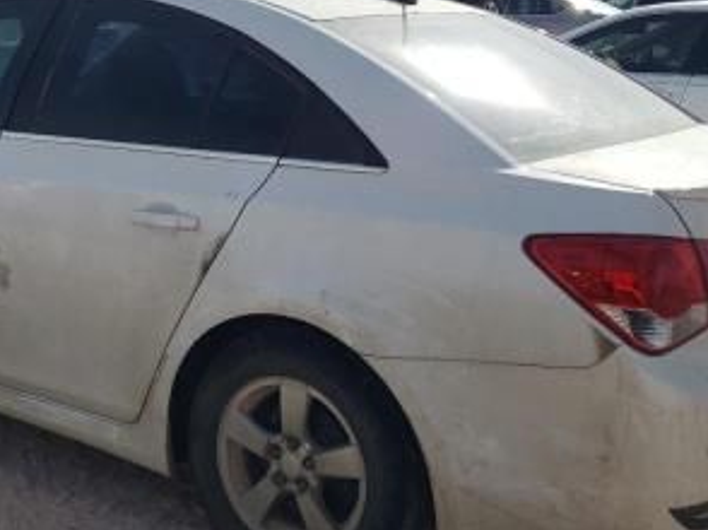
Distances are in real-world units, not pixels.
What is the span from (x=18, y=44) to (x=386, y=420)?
181 centimetres

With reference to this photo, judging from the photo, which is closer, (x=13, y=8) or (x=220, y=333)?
(x=220, y=333)

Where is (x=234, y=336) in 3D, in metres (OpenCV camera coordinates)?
(-0.32, 0.19, 3.27)

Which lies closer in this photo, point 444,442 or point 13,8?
point 444,442

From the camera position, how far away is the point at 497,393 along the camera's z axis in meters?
2.88

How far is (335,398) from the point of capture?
3.07 meters

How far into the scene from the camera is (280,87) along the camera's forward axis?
3323 mm

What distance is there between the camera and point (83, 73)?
12.2 ft

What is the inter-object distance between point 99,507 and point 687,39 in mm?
5807

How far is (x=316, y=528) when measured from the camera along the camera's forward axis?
3215 mm

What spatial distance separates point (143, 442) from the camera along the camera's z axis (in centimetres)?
347

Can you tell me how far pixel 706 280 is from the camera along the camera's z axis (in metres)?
2.86

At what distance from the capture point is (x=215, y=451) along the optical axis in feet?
10.9

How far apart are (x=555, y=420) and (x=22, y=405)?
1.72 metres

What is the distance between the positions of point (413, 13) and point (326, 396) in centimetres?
136

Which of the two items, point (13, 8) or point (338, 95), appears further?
point (13, 8)

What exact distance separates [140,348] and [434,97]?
3.48 feet

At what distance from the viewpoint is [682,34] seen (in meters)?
8.24

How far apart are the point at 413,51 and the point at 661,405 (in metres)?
1.24

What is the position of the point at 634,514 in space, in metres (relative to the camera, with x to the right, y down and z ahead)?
(0.64, 0.57, 2.87)

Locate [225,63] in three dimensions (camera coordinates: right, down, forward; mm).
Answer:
(-365, -566, 3457)
